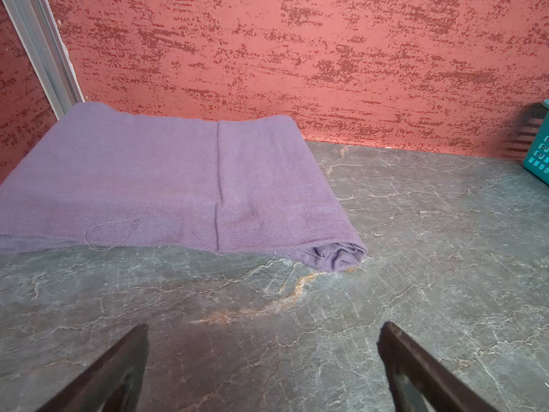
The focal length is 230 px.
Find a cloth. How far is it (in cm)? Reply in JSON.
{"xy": [221, 187], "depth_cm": 27.6}
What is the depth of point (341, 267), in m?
0.24
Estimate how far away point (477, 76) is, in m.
0.39
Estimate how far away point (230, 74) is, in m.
0.38
